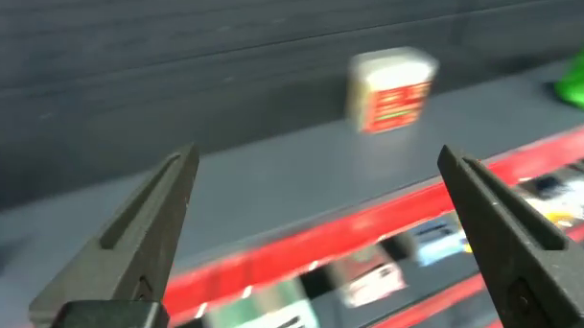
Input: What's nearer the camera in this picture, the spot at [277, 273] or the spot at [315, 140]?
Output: That's the spot at [277, 273].
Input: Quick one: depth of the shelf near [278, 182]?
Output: About 36.2 cm.
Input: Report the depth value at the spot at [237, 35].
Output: I'd say 50.2 cm.
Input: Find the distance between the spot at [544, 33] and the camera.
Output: Somewhere near 68.0 cm.
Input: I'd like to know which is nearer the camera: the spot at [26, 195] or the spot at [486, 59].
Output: The spot at [26, 195] is nearer.
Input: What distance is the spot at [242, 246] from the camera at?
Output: Somewhere near 30.6 cm.
